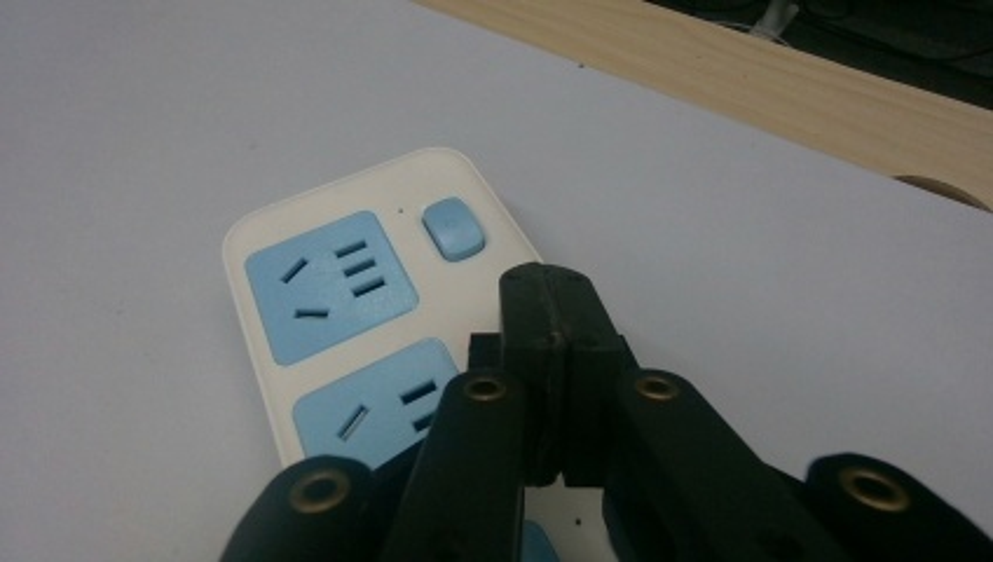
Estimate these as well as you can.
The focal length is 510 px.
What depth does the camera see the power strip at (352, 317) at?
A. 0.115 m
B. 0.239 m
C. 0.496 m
A

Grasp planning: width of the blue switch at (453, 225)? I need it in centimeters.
1.2 cm.

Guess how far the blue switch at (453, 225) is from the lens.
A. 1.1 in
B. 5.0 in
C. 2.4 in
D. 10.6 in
B

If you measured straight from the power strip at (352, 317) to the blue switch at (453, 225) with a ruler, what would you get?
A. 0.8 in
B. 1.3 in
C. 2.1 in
B

